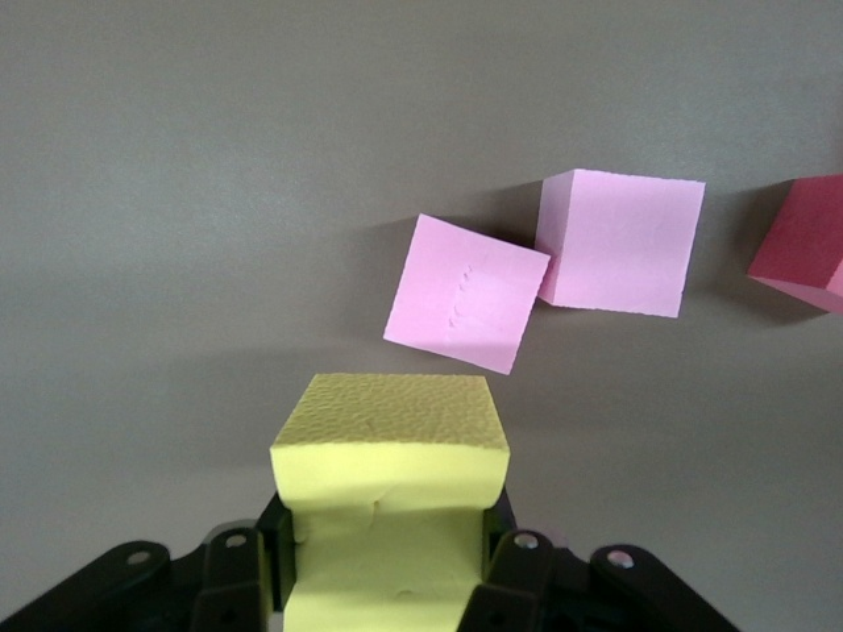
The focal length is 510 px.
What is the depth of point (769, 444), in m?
0.317
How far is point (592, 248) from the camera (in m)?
0.233
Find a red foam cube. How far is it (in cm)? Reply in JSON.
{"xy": [800, 256], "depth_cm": 26.2}
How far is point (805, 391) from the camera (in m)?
0.310
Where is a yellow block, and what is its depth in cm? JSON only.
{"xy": [390, 461], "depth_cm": 12.9}
